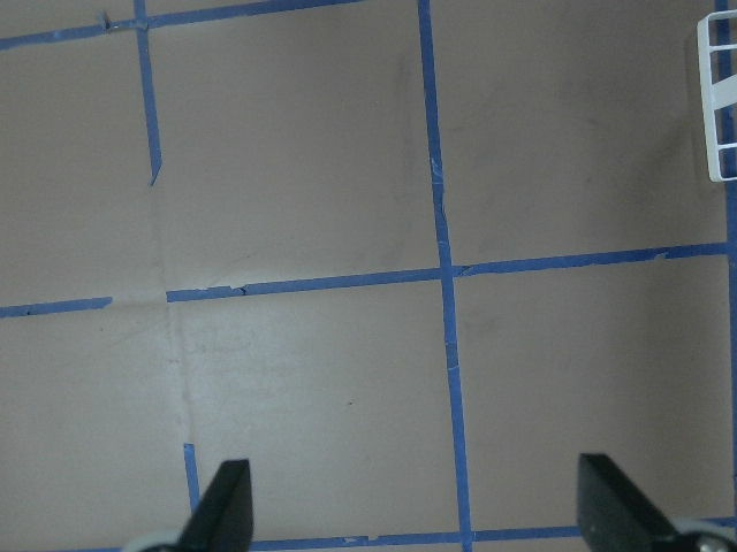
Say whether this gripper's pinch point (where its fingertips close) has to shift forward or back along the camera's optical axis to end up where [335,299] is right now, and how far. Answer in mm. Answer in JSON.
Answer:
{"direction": "forward", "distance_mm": 314}

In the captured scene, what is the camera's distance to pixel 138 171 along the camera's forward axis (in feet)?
1.56

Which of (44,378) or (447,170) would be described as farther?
(44,378)

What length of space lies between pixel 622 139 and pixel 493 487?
1.051 feet

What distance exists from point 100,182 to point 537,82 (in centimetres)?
39.0

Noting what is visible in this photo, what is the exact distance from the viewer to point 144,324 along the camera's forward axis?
19.26 inches

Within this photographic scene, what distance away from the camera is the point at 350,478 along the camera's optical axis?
48.8 cm

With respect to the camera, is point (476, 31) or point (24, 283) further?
point (24, 283)

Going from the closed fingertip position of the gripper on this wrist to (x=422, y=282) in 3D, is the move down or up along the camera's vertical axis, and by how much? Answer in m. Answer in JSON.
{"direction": "up", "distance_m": 0.052}

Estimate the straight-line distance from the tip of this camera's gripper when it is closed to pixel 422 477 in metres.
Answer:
0.35

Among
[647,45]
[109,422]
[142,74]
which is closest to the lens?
[647,45]

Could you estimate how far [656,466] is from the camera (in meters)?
0.47

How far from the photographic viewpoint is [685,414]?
46.1 centimetres

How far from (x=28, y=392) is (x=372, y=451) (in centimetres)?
32.9

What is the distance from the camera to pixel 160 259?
0.48 metres

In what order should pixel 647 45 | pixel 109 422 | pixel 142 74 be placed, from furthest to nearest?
1. pixel 109 422
2. pixel 142 74
3. pixel 647 45

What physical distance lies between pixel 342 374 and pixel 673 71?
14.82 inches

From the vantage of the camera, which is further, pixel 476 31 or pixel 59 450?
pixel 59 450

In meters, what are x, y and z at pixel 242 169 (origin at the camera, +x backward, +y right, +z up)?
(-0.470, -0.113, 0.094)

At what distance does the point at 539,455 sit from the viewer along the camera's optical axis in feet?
1.55

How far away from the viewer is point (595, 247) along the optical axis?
45.4 centimetres

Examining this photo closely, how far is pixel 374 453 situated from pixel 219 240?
0.24 metres

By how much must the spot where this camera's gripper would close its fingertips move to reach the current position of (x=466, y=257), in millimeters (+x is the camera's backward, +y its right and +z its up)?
(-302, 71, 74)

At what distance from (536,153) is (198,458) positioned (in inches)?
16.03

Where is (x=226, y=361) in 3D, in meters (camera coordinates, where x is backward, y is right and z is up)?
(-0.487, -0.131, -0.078)

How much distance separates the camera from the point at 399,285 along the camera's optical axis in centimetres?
46.9

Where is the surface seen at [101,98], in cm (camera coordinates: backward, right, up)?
(-47.3, -23.8, 15.8)
